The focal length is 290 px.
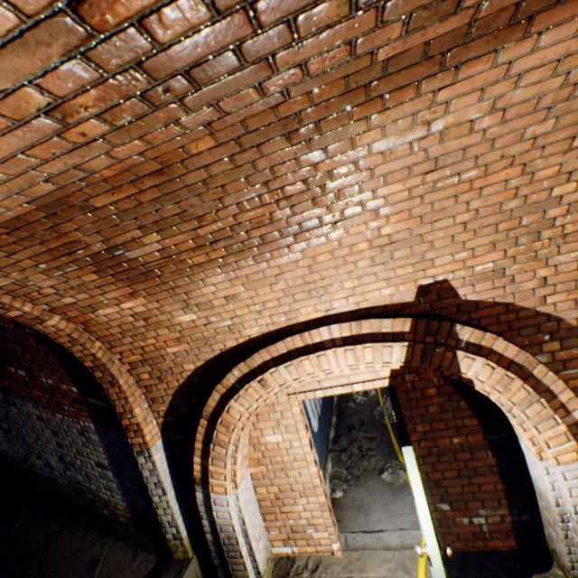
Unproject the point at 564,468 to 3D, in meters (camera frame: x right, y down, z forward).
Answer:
(2.37, 1.54, 2.49)

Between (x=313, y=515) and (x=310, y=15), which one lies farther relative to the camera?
(x=313, y=515)

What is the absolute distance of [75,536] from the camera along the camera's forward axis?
4035 millimetres

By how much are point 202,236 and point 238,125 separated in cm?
98

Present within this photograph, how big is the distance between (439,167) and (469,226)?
0.66m

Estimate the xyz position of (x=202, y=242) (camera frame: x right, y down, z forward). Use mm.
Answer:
(-650, -350, 2178)

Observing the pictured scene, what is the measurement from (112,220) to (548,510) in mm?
4556

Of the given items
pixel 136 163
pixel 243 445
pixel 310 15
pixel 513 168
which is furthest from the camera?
pixel 243 445

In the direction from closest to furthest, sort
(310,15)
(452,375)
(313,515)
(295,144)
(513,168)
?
(310,15)
(295,144)
(513,168)
(452,375)
(313,515)

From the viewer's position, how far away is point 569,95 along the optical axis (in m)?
1.47

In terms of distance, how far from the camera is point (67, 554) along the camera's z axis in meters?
3.89

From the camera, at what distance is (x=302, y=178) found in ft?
5.72

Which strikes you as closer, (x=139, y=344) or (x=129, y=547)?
(x=139, y=344)

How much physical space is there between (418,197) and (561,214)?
113 cm

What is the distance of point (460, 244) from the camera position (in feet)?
7.60

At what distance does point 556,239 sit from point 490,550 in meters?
3.44

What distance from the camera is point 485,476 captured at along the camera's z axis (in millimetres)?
3129

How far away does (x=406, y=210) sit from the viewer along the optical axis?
208 centimetres

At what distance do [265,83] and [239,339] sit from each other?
8.22 feet

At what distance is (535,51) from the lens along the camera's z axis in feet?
4.04

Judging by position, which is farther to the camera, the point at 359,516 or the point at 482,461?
the point at 359,516

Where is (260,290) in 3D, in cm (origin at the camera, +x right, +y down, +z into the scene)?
(-26, 1, 268)

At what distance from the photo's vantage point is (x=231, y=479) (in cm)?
332
